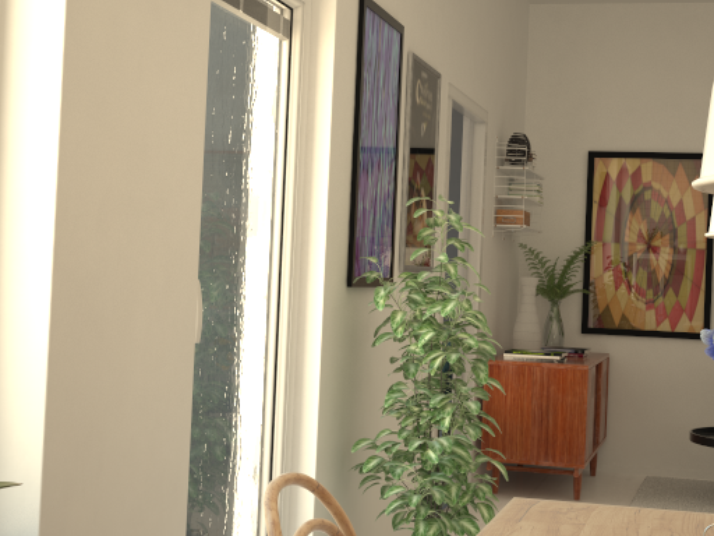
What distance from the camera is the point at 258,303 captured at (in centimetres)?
374

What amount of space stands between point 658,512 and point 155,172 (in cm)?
133

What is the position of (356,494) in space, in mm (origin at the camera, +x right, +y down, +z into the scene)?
(-1, 804, 4415)

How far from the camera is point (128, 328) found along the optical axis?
269 centimetres

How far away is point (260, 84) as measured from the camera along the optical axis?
12.1 ft

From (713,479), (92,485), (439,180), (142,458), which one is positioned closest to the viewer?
(92,485)

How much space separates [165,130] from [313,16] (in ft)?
4.30

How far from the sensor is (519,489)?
6817mm

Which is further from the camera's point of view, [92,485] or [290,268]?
[290,268]

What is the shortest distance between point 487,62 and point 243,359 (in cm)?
328

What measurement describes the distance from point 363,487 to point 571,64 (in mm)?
4004

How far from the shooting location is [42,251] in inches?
93.9

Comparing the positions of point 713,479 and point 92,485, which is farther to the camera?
point 713,479

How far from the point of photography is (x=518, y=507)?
2137mm

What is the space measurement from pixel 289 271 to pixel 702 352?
422 centimetres

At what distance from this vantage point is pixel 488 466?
21.3 ft

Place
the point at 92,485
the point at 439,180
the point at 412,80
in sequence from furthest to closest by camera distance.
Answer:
the point at 439,180
the point at 412,80
the point at 92,485

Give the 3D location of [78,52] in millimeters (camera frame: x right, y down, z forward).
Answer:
(-539, -419, 2433)

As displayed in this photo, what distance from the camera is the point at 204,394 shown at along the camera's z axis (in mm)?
3384

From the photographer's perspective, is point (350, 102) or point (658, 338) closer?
point (350, 102)

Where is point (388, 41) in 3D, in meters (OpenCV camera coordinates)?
(0.12, -0.83, 4.52)

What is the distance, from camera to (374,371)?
458cm

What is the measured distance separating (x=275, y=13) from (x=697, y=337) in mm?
4458
